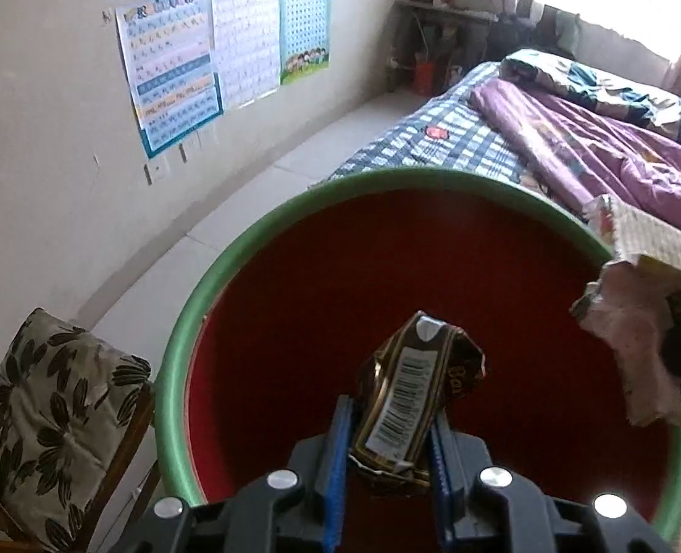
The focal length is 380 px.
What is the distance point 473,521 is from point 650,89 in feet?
7.172

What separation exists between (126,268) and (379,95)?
2029 mm

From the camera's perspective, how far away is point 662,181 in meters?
0.871

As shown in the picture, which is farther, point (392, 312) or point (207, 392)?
point (392, 312)

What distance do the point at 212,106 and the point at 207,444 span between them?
4.953 feet

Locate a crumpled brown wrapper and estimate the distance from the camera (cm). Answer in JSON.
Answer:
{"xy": [416, 394], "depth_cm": 10.1}

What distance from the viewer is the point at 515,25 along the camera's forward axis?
6.108ft

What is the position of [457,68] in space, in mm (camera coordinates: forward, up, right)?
(2365, 1526, 783)

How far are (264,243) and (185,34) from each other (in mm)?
1335

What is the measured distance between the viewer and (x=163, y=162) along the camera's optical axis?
127.5cm

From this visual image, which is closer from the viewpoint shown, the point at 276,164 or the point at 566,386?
the point at 566,386

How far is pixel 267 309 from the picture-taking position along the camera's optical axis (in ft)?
0.662

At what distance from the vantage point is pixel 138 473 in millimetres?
803

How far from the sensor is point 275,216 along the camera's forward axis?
0.189m

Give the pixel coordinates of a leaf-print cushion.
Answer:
(49,418)

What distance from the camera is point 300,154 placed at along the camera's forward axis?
1918mm

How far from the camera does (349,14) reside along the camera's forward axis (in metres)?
1.790

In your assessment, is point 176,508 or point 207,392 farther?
point 207,392

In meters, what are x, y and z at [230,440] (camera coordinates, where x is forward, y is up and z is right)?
(0.165, -0.077, -0.055)
